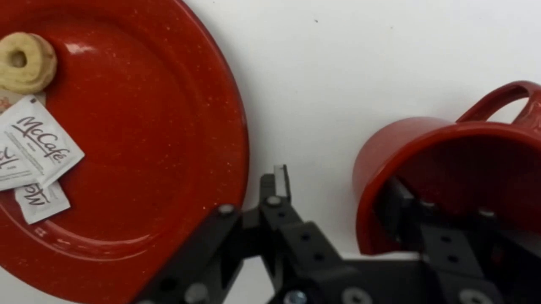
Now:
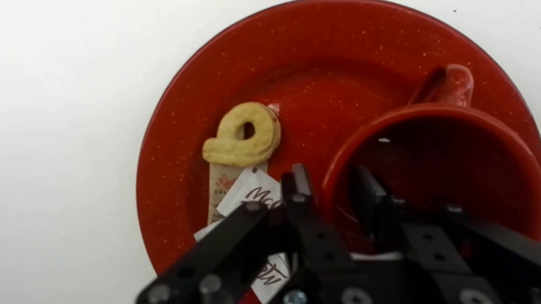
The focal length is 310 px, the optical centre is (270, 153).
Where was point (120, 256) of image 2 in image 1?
out of view
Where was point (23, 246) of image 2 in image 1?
out of view
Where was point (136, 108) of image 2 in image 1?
out of view
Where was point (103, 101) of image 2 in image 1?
out of view
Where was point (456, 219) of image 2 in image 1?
on the gripper
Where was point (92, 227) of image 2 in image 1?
out of view
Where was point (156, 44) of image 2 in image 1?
out of view
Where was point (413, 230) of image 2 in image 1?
on the gripper
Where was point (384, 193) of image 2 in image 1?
on the gripper
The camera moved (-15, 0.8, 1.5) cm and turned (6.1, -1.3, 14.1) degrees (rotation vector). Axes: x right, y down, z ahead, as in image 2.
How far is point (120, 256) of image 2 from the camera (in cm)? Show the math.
Match in image 1: out of view, so can't triangulate
Depth by eye ≈ 25.0 cm
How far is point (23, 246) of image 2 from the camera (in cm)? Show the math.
Match in image 1: out of view, so can't triangulate
Depth by eye ≈ 26.0 cm
